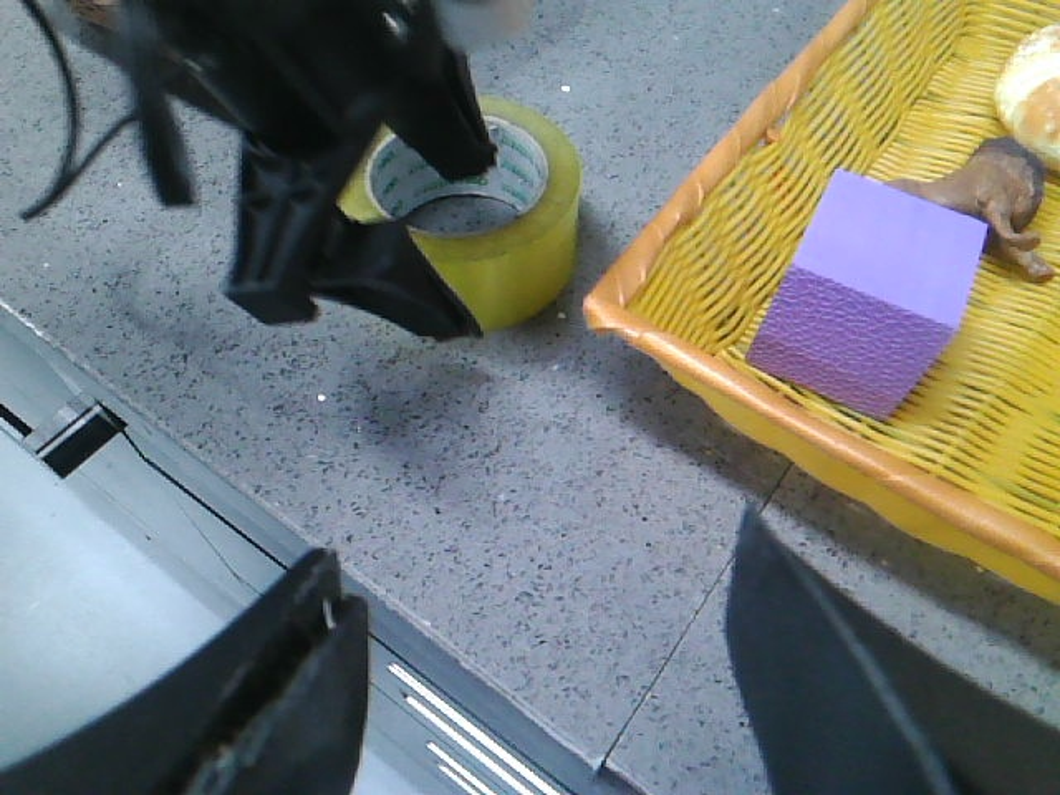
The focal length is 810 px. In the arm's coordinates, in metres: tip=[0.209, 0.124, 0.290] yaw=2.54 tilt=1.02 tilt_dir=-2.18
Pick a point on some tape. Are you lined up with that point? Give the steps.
Tape: pixel (505, 272)
Going straight down, the gripper lands: below the image
Error right in the image ≈ -0.012 m
Error up in the image ≈ 0.201 m
Image right, in the arm's axes = (cos(yaw), sin(yaw)) = (cos(2.54), sin(2.54)) = (-0.824, 0.566)
Image up, in the arm's axes = (-sin(yaw), cos(yaw)) = (-0.566, -0.824)
Move = error right · image right + error up · image up = -0.012 · (-0.824, 0.566) + 0.201 · (-0.566, -0.824) = (-0.104, -0.172) m
New position = tip + move = (0.209, 0.124) + (-0.104, -0.172) = (0.105, -0.048) m
Distance to move = √((-0.104)² + (-0.172)²) = 0.201 m
Lined up (within 0.02 m)? 0.201 ≥ 0.02, so no
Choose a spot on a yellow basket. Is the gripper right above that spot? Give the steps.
Yellow basket: pixel (885, 98)
Going straight down, the gripper lands: below the image
Error right in the image ≈ 0.184 m
Error up in the image ≈ 0.329 m
Image right, in the arm's axes = (cos(yaw), sin(yaw)) = (cos(2.54), sin(2.54)) = (-0.824, 0.566)
Image up, in the arm's axes = (-sin(yaw), cos(yaw)) = (-0.566, -0.824)
Move = error right · image right + error up · image up = 0.184 · (-0.824, 0.566) + 0.329 · (-0.566, -0.824) = (-0.338, -0.167) m
New position = tip + move = (0.209, 0.124) + (-0.338, -0.167) = (-0.129, -0.043) m
Distance to move = √((-0.338)² + (-0.167)²) = 0.377 m
Lined up (within 0.02 m)? 0.377 ≥ 0.02, so no
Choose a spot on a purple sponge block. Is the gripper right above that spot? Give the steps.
Purple sponge block: pixel (867, 310)
Going straight down, the gripper lands: below the image
Error right in the image ≈ 0.118 m
Error up in the image ≈ 0.150 m
Image right, in the arm's axes = (cos(yaw), sin(yaw)) = (cos(2.54), sin(2.54)) = (-0.824, 0.566)
Image up, in the arm's axes = (-sin(yaw), cos(yaw)) = (-0.566, -0.824)
Move = error right · image right + error up · image up = 0.118 · (-0.824, 0.566) + 0.150 · (-0.566, -0.824) = (-0.182, -0.057) m
New position = tip + move = (0.209, 0.124) + (-0.182, -0.057) = (0.027, 0.067) m
Distance to move = √((-0.182)² + (-0.057)²) = 0.191 m
Lined up (within 0.02 m)? 0.191 ≥ 0.02, so no
